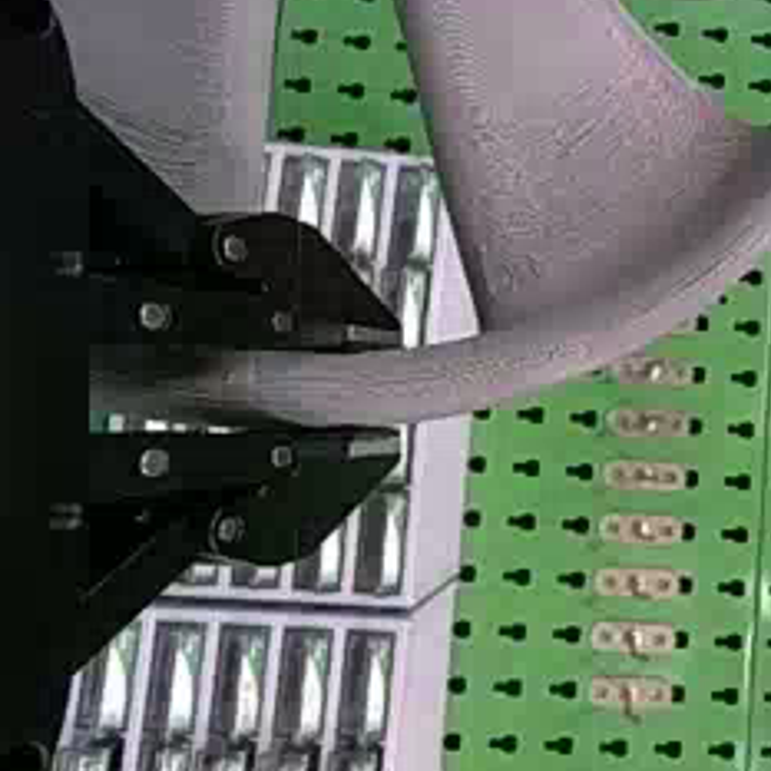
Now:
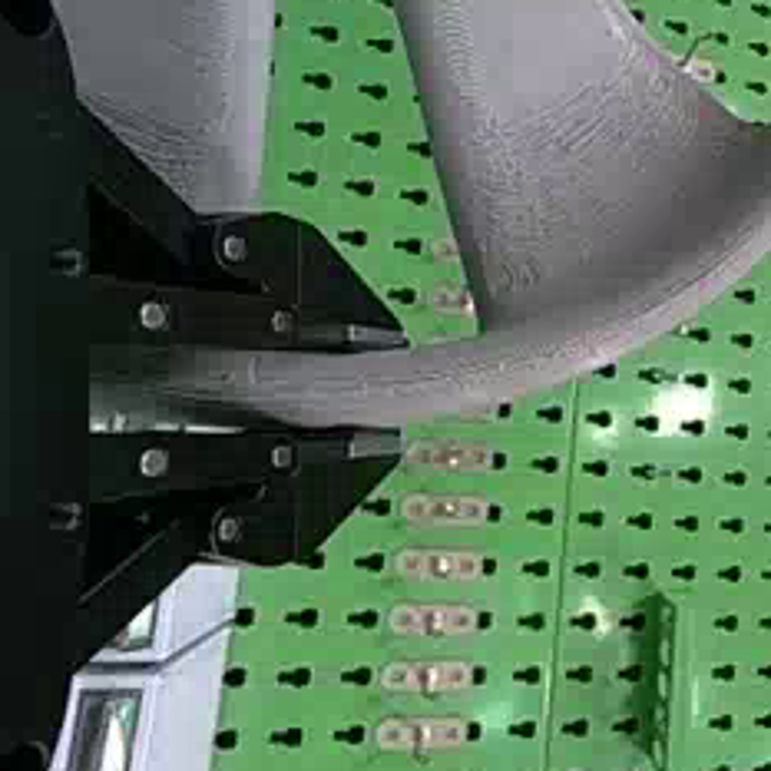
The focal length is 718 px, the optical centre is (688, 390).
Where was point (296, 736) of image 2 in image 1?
[516, 687]
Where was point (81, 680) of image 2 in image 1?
[342, 622]
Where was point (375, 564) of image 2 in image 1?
[581, 526]
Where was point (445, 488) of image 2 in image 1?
[643, 453]
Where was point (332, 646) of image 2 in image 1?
[544, 605]
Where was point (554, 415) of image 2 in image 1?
[748, 379]
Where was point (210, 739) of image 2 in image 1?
[445, 684]
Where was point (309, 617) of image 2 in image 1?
[523, 576]
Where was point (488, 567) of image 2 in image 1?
[687, 532]
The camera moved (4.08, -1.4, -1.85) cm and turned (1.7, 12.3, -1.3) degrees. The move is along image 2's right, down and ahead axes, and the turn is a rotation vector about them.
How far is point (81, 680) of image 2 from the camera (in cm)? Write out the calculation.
In image 1: (342, 622)
Lens distortion: too large to triangulate
Depth by eye ≈ 43.5 cm
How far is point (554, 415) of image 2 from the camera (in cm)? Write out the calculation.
In image 1: (748, 379)
Lens distortion: small
Corrected for the turn = (748, 379) rotated by (-1.7, -12.3, 1.3) degrees = (593, 400)
Parallax in x = 593 − 554 = 39 px
Pixels from centre = 593 − 688 = -95 px
Depth = (focal length × move right − pixels from centre × move ahead) / parallax = (718 × 4.08 − (-95) × (-1.85)) / 39 = (2929.44 − 175.75) / 39 = 2753.69 / 39 = 70.6 cm
